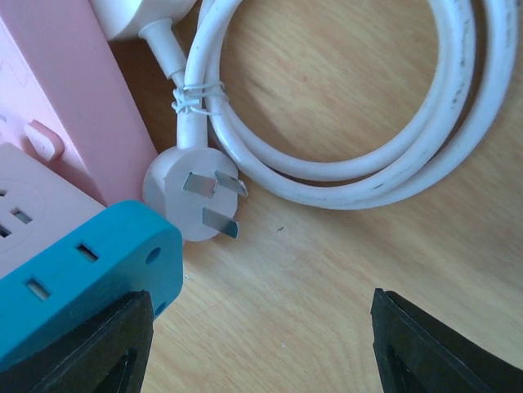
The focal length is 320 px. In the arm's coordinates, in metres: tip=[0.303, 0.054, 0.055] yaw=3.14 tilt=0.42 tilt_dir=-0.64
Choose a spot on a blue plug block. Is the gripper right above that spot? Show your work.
Blue plug block: at (126, 250)
Spot straight below the gripper: (298, 251)
Error right in the picture ≈ -0.029 m
Error up in the picture ≈ 0.022 m
Picture right, in the arm's axes = (cos(yaw), sin(yaw)) = (cos(3.14), sin(3.14)) = (-1.000, 0.002)
Picture up, in the arm's axes = (-sin(yaw), cos(yaw)) = (-0.002, -1.000)
Move = error right · picture right + error up · picture up = -0.029 · (-1.000, 0.002) + 0.022 · (-0.002, -1.000) = (0.029, -0.022) m
Goal = tip + move = (0.303, 0.054) + (0.029, -0.022) = (0.332, 0.032) m
Length of the move = √(0.029² + (-0.022)²) = 0.036 m
Lined up (within 0.02 m)? 0.036 ≥ 0.02, so no
